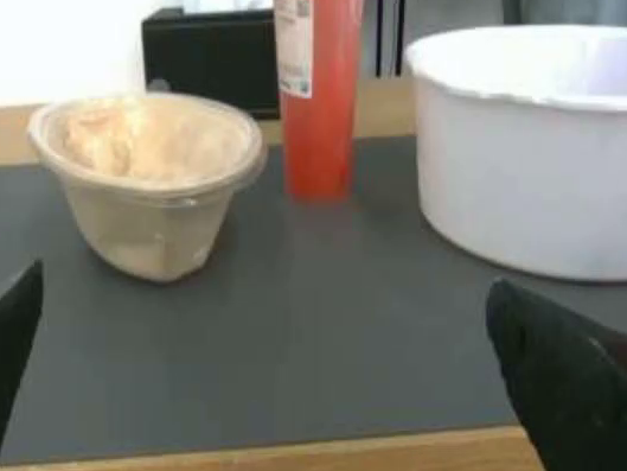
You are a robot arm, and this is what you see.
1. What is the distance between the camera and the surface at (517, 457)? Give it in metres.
It's about 0.281 m away.
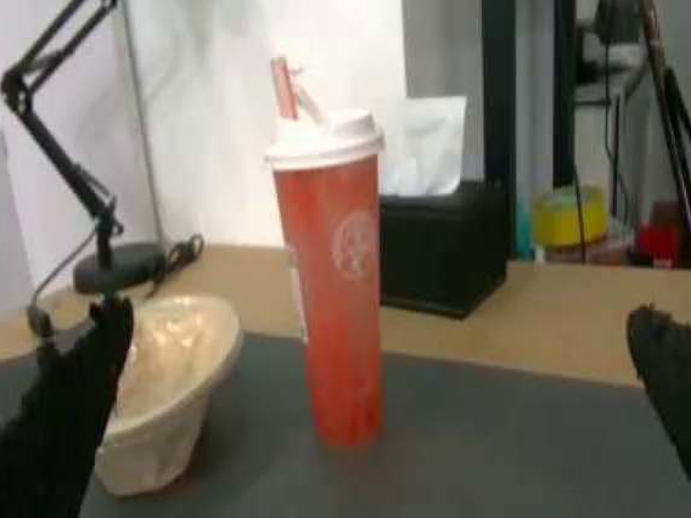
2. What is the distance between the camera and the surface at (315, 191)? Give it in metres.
It's about 0.409 m away.
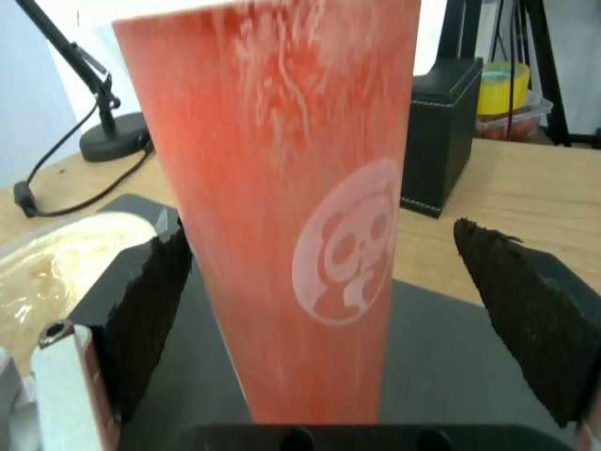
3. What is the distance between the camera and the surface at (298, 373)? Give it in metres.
It's about 0.091 m away.
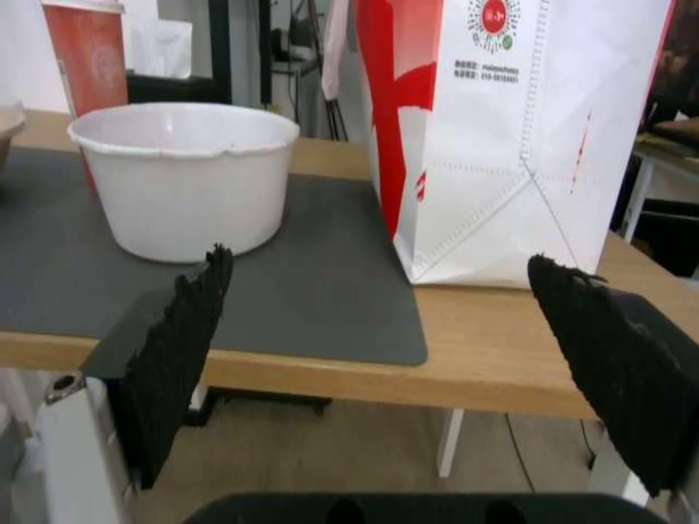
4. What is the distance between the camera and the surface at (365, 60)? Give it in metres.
It's about 0.387 m away.
